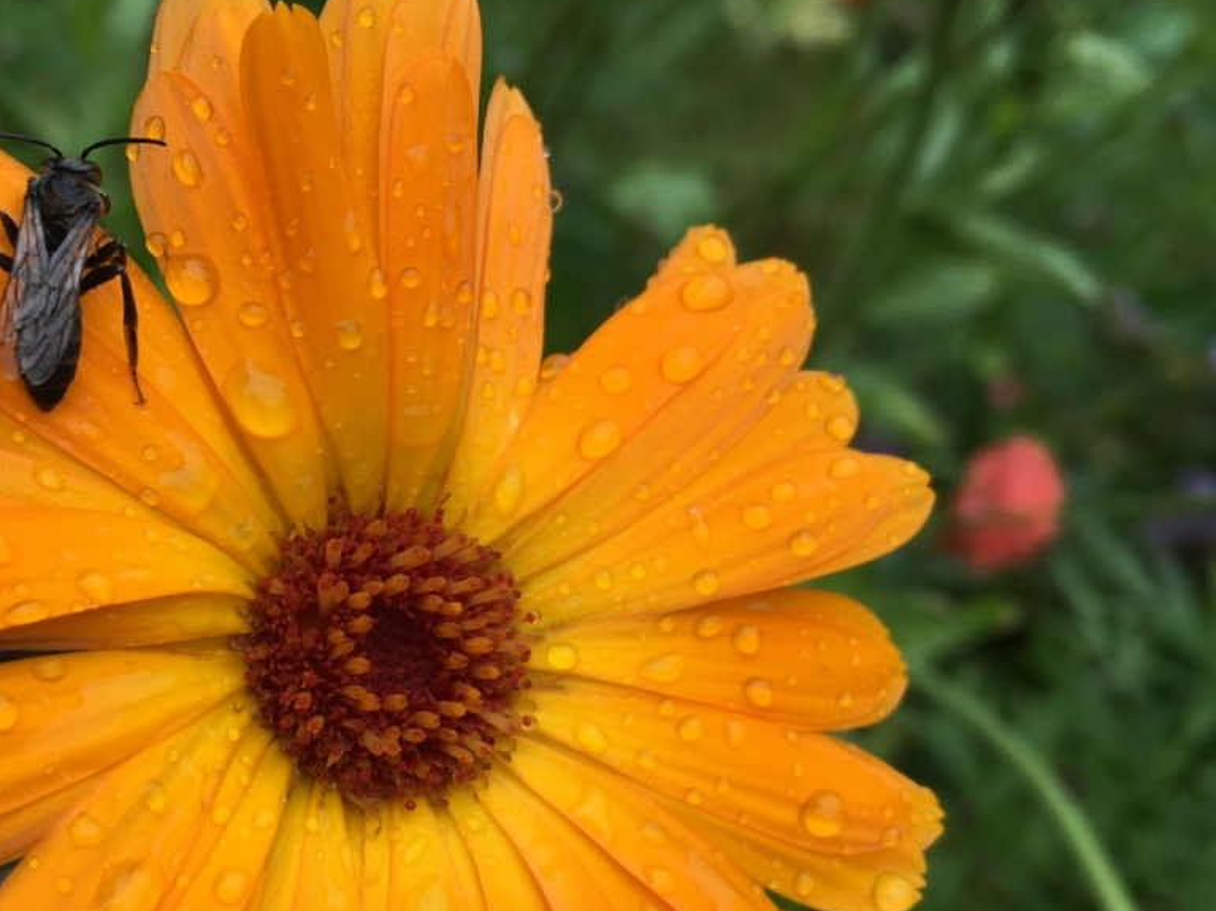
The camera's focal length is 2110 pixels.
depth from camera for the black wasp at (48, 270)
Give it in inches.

It's about 3.9 in away.

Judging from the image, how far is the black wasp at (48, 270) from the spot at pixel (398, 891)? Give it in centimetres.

My estimate is 3.9 cm.

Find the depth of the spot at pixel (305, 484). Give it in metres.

I'd say 0.118 m.

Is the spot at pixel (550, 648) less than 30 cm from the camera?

Yes

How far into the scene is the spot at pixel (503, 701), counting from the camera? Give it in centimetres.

Its depth is about 12.7 cm.

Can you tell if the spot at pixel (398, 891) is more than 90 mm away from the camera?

Yes

